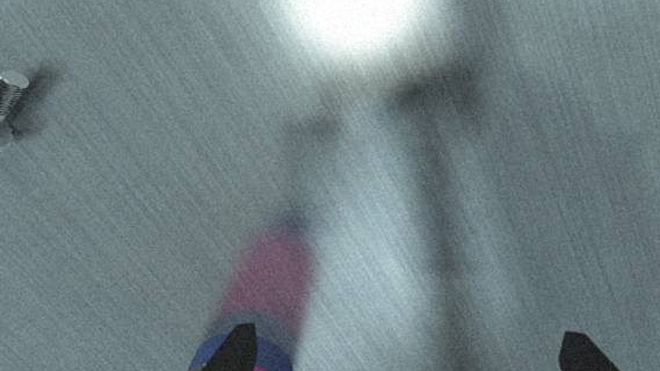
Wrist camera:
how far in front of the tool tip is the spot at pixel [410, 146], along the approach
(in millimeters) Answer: about 70mm
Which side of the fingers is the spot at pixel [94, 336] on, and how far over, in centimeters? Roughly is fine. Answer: left by 14cm
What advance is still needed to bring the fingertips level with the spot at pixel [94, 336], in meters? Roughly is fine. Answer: about 0.08m
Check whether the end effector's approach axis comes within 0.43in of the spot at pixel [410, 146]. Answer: no
